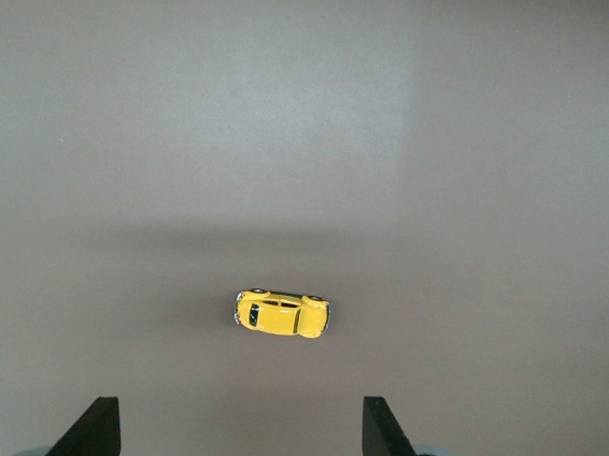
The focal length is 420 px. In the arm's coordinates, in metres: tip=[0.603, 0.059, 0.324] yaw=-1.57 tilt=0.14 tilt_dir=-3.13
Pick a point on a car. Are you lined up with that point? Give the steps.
Car: at (278, 313)
Where the gripper would land: (258, 238)
Offset right in the image ≈ 0.021 m
Offset up in the image ≈ -0.079 m
Image right, in the arm's axes = (cos(yaw), sin(yaw)) = (cos(-1.57), sin(-1.57)) = (0.001, -1.000)
Image up, in the arm's axes = (-sin(yaw), cos(yaw)) = (1.000, 0.001)
Move = offset right × image right + offset up × image up = 0.021 × (0.001, -1.000) + (-0.079) × (1.000, 0.001) = (-0.079, -0.021) m
Target = tip + move = (0.603, 0.059) + (-0.079, -0.021) = (0.524, 0.038) m
Distance to move = √((-0.079)² + (-0.021)²) = 0.082 m
Lined up (within 0.02 m)? 0.082 ≥ 0.02, so no
